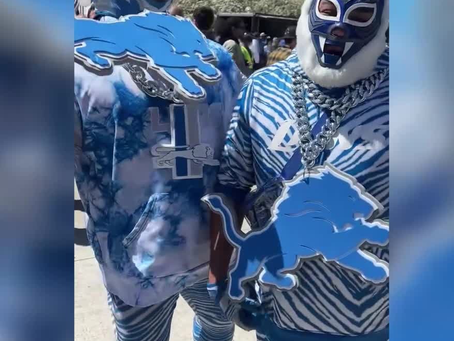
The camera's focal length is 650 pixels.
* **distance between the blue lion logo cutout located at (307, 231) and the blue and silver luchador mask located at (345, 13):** 462 mm
